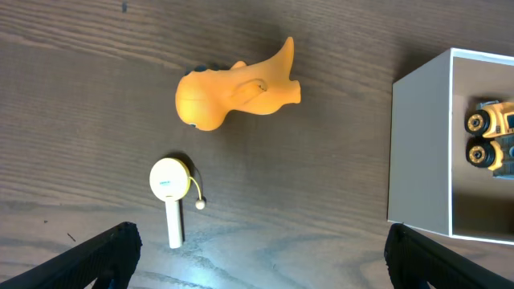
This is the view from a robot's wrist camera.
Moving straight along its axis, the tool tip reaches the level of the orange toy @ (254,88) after 7.4 in.
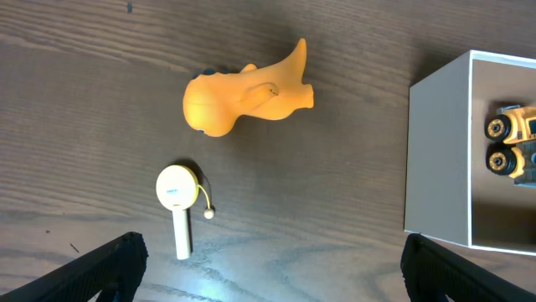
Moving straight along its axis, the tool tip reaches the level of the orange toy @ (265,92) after 7.4 in.
